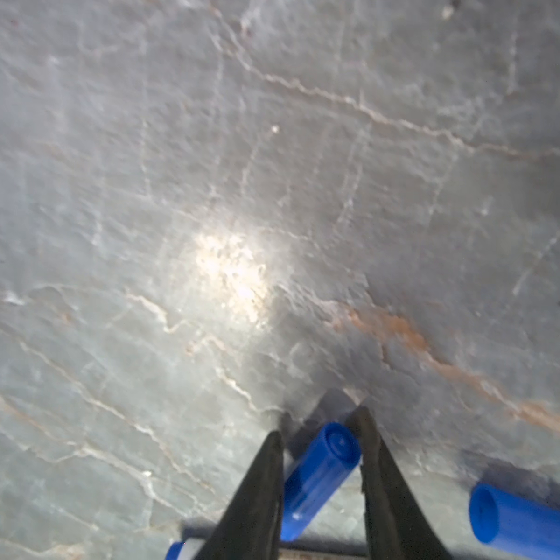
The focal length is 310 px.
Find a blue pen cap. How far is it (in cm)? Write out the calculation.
Pixel: (319, 475)
Edge pixels: (295, 467), (330, 497)
Span in the image = sqrt((330 - 295)^2 + (497 - 467)^2) = 46 px
True span: about 1.3 cm
Distance = focal length * true span / span in the image = 310 * 1.3 / 46 = 8.8 cm
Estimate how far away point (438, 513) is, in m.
0.103
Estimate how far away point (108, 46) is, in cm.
6.8
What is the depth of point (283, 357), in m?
0.089
